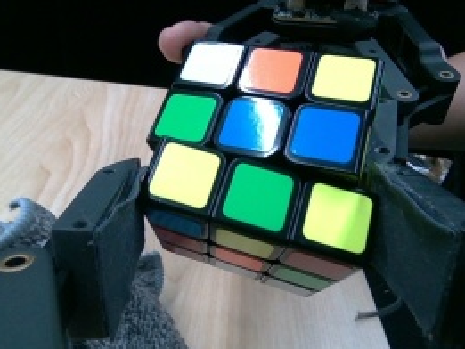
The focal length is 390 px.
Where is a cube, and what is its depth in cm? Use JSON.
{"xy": [262, 146], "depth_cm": 10.8}
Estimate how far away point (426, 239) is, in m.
0.071
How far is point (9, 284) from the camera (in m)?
0.064
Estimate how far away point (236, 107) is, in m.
0.114
